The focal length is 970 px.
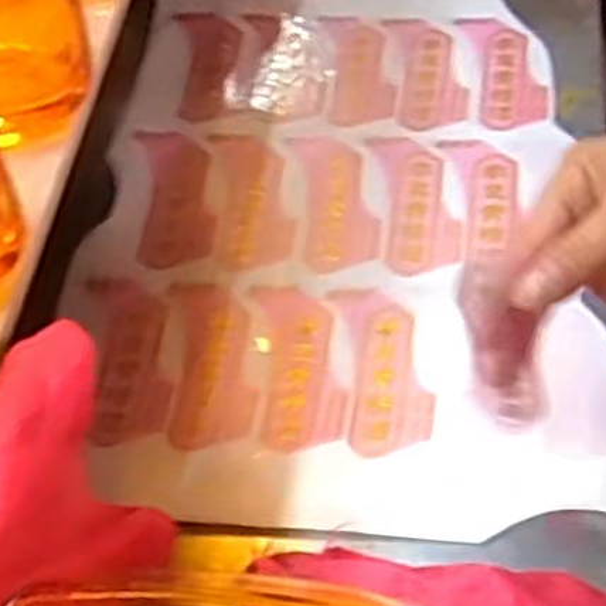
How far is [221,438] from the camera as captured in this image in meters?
0.47

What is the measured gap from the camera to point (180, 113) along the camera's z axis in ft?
2.05

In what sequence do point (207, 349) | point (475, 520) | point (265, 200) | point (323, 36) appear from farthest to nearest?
point (323, 36)
point (265, 200)
point (207, 349)
point (475, 520)

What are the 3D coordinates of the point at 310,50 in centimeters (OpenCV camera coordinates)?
(0.7, -16.0, 64.2)

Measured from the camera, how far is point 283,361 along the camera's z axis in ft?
1.62

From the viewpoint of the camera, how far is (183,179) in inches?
22.97

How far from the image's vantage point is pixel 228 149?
59.6 centimetres

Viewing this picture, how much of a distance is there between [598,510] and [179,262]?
0.862 ft

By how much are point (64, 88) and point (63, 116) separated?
0.041ft

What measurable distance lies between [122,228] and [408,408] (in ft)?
0.66

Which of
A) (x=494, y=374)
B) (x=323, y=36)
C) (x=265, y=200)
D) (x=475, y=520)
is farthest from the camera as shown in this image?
(x=323, y=36)

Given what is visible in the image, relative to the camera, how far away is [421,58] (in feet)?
2.03

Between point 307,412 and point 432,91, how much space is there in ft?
0.77

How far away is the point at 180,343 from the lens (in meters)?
0.52

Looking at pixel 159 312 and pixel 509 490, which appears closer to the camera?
pixel 509 490

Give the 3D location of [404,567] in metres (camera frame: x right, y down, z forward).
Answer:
(0.043, 0.113, 0.404)

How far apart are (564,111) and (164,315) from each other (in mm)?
265

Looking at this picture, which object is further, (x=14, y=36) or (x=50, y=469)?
(x=14, y=36)

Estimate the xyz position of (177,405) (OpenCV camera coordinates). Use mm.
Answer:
(-61, 52, 492)

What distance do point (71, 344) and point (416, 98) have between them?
31.9cm

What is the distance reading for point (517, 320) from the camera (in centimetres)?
36.3

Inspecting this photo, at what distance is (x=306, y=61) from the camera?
0.64 meters

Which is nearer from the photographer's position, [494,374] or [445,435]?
[494,374]
